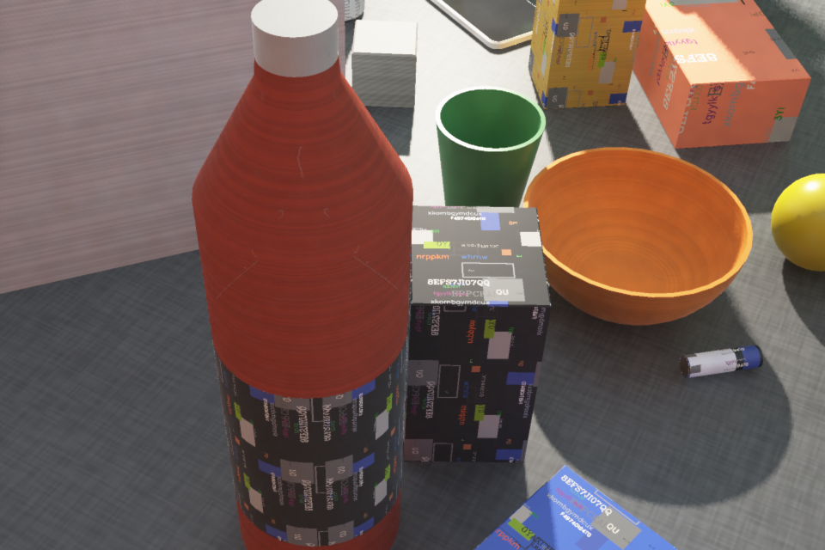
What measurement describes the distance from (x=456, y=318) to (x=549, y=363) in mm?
159

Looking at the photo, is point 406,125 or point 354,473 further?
point 406,125

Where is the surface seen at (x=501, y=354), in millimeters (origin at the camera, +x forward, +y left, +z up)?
(547, -46, -41)

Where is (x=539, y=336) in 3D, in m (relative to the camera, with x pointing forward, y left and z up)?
(0.538, -0.064, -0.031)

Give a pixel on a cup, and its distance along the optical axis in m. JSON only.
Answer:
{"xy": [488, 129], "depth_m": 0.762}

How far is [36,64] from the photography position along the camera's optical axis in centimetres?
60.0

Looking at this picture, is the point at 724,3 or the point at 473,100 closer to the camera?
the point at 473,100

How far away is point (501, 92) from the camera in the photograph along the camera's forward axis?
0.744 meters

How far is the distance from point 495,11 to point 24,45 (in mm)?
488

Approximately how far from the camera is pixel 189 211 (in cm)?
71.0

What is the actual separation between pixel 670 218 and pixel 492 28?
0.292 m

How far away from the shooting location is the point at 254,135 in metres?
0.382

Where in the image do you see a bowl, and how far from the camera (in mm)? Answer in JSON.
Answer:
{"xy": [638, 234], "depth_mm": 746}

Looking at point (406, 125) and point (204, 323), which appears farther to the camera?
point (406, 125)

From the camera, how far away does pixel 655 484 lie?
0.606m

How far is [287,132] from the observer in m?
0.377

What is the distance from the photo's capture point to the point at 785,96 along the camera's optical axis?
815mm

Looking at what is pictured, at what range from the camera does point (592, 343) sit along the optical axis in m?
0.683

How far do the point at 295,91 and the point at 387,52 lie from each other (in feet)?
1.546
